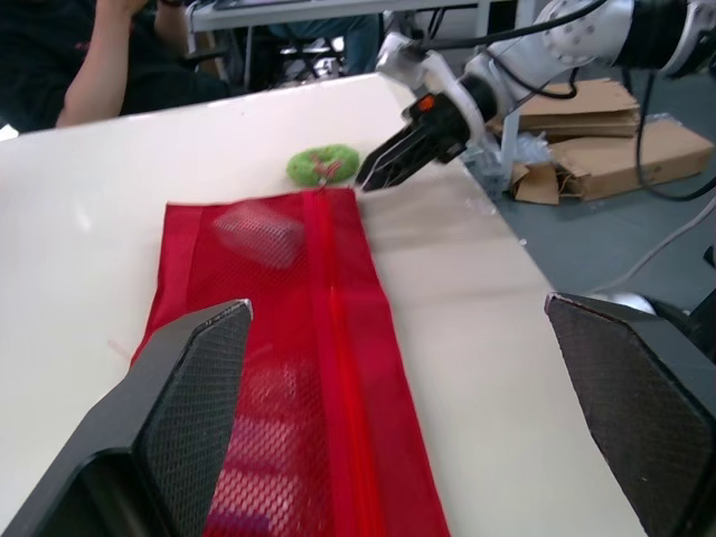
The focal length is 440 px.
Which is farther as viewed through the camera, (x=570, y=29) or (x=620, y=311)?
(x=570, y=29)

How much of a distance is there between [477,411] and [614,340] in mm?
192

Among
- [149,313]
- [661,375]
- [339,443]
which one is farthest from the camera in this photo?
[149,313]

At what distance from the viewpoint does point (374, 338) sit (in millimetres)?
290

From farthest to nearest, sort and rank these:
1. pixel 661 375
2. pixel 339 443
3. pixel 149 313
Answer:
pixel 149 313
pixel 339 443
pixel 661 375

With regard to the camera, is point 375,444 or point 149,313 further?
point 149,313

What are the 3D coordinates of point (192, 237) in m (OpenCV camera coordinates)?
(-0.141, -0.029, 0.370)

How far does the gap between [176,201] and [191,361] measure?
15.90 inches

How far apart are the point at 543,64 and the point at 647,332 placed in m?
0.353

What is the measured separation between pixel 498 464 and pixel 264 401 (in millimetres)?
134

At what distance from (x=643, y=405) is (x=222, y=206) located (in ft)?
1.258

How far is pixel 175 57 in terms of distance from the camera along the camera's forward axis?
100.1 centimetres

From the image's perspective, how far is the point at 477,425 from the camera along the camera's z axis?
247 mm

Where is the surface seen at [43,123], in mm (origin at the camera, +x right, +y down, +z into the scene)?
(-606, -285, 823)

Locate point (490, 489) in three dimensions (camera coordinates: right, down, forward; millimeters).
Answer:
(67, 111, 221)

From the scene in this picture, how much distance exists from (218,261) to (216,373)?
0.921ft

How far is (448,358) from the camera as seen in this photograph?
28.1 centimetres

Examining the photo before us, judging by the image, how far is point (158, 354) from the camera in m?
0.071

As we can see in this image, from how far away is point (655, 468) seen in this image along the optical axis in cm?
6.6

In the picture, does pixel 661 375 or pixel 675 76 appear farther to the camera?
pixel 675 76

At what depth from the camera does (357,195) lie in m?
0.417

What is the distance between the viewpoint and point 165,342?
2.90 inches

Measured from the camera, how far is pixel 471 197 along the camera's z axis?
398 millimetres
